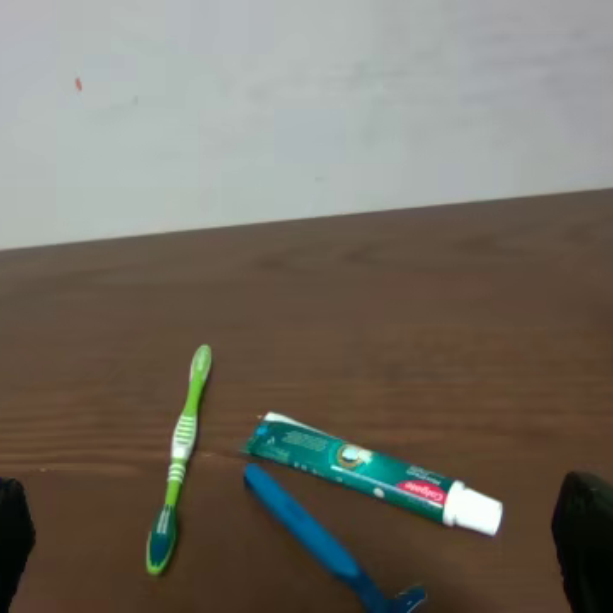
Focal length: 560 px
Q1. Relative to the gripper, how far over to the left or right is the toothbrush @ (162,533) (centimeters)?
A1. Left: 5.7 cm

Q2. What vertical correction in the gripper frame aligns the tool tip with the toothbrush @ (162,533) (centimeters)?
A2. Down: 15.0 cm

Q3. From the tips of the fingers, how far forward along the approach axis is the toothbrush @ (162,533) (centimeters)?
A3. 12.6 cm

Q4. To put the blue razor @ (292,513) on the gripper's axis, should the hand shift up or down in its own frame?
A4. Down

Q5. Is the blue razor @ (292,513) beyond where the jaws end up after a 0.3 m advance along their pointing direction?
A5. No

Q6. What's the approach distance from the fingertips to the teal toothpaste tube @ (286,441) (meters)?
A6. 0.179 m

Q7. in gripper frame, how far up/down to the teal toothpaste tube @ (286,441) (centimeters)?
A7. Down: 13.5 cm

